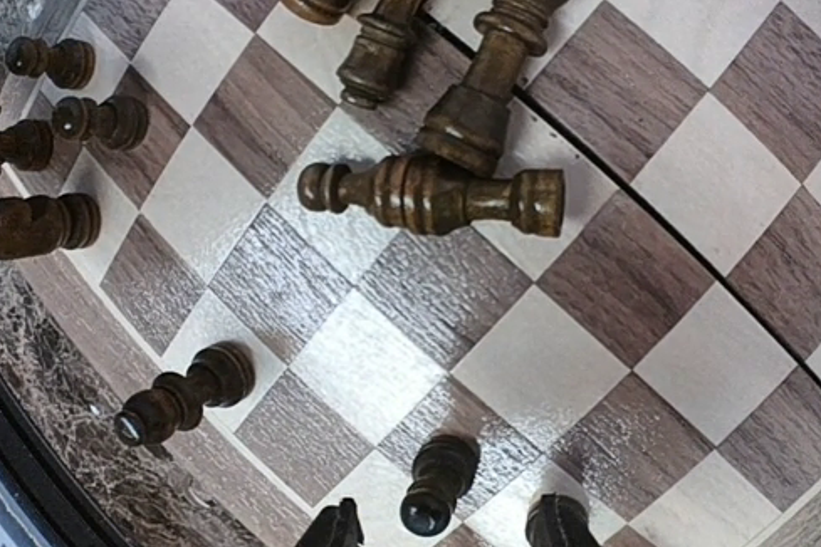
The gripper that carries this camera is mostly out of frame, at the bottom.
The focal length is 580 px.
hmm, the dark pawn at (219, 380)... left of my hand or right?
left
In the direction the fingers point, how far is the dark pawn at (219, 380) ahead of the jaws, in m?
0.043
